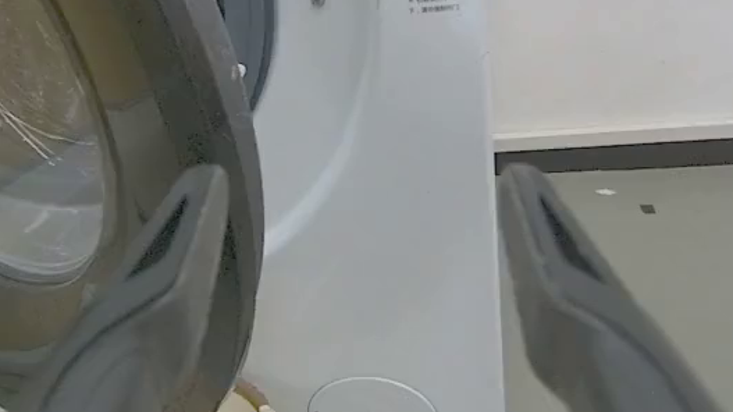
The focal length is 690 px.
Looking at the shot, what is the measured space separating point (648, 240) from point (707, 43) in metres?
0.28

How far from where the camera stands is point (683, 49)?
3.076 ft

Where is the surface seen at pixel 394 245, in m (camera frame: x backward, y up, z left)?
(-0.505, -0.028, -0.021)

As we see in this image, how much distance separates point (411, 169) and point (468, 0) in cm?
12.3

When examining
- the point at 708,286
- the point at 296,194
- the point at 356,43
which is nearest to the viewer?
the point at 356,43

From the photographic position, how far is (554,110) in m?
1.01

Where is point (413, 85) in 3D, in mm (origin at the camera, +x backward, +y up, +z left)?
(-428, 76, -30)

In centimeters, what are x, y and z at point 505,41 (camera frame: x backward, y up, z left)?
(-95.3, 23.3, -19.7)

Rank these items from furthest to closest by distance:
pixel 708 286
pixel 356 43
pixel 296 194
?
pixel 708 286, pixel 296 194, pixel 356 43

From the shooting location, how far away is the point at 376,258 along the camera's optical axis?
0.51 metres

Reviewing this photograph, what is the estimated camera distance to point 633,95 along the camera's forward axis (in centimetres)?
98.5

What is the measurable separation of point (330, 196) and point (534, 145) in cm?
62.2

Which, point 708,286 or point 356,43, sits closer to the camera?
point 356,43

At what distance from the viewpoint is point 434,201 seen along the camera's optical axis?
478 millimetres

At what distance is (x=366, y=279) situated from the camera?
527 millimetres

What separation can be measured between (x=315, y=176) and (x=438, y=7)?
0.520 ft

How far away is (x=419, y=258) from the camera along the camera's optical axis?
509 mm

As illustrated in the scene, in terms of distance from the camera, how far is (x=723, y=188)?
981 mm

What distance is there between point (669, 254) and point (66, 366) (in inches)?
36.02

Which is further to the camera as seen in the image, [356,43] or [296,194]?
[296,194]

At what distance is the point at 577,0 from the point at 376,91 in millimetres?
592

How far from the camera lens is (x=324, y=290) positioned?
0.54 metres
